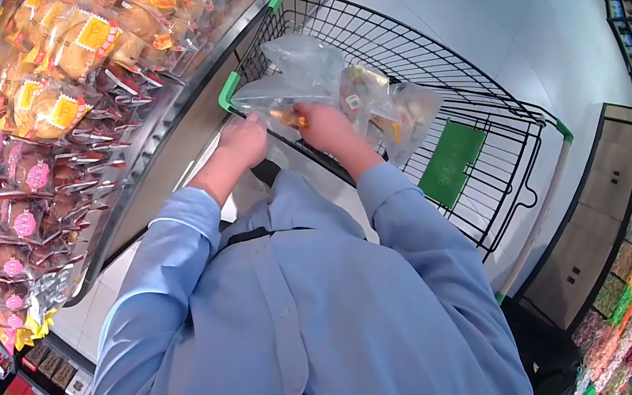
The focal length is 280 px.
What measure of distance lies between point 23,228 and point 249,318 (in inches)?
14.88

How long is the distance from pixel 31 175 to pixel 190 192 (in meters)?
0.24

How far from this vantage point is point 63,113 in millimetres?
230

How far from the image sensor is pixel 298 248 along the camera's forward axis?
317 mm

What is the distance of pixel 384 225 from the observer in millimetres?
406

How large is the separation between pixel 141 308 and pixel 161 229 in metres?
0.11

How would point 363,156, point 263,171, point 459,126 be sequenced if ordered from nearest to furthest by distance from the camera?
1. point 363,156
2. point 459,126
3. point 263,171

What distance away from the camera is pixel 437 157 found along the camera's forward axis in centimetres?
84.5

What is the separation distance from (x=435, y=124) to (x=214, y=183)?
74.8 centimetres

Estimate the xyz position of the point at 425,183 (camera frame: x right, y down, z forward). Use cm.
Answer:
(35.2, -5.2, 85.3)

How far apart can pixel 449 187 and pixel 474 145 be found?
0.513 ft

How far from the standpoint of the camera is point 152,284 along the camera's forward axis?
25.6 cm

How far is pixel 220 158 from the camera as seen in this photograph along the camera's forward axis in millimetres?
430

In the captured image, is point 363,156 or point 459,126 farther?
point 459,126

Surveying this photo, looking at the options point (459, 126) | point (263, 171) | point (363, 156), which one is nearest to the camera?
point (363, 156)

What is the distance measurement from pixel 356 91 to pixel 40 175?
0.79 metres

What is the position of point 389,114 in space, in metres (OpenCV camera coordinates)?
(0.209, -0.230, 0.743)

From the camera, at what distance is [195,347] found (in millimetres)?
226

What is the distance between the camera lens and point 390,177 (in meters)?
0.41

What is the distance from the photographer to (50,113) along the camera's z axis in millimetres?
217

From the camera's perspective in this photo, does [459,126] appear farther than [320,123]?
Yes

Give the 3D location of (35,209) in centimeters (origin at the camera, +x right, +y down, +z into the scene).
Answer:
(-41.2, 0.3, 26.4)
